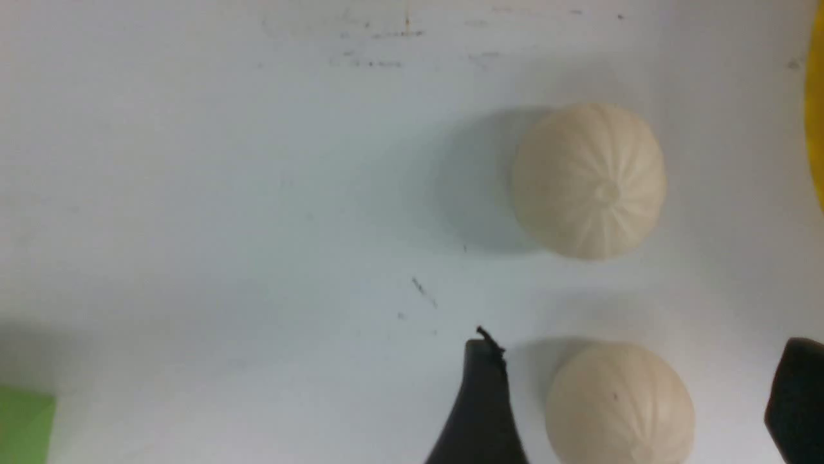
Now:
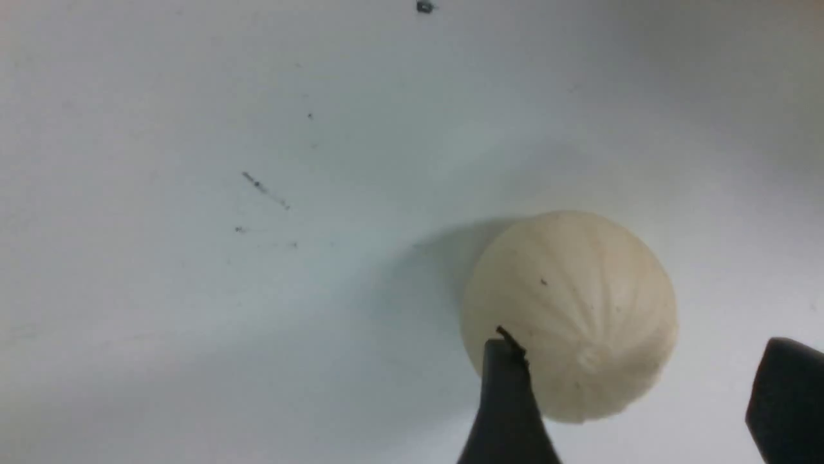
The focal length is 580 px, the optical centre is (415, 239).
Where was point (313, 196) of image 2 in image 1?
[455, 297]
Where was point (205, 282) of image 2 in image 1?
[369, 343]
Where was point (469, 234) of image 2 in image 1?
[555, 339]
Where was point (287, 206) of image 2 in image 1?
[436, 301]
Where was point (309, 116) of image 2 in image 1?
[463, 245]
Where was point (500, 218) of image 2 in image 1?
[578, 332]
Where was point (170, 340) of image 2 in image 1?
[337, 379]
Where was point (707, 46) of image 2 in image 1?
[735, 241]
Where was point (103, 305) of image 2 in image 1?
[298, 348]
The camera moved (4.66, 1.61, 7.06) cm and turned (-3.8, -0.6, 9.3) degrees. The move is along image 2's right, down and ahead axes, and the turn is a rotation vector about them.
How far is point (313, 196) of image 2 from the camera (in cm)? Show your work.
Match in image 1: (455, 297)
Lens distortion: small
With the camera's turn undone = (455, 297) rotated by (3.8, 0.6, -9.3) degrees = (467, 251)
Parallax in x = 467 - 313 = 154 px
Pixels from centre = 467 - 415 = 52 px
Depth = (focal length * move right - pixels from centre * move ahead) / parallax = (580 * 4.66 - 52 * 7.06) / 154 = (2702.8 - 367.12) / 154 = 2335.68 / 154 = 15.2 cm
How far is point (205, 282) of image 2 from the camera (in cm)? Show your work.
Match in image 1: (369, 343)
Lens distortion: small
With the camera's turn undone = (369, 343) rotated by (3.8, 0.6, -9.3) degrees = (390, 309)
Parallax in x = 390 - 205 = 185 px
Pixels from centre = 390 - 415 = -25 px
Depth = (focal length * move right - pixels from centre * move ahead) / parallax = (580 * 4.66 - (-25) * 7.06) / 185 = (2702.8 - (-176.5)) / 185 = 2879.3 / 185 = 15.6 cm
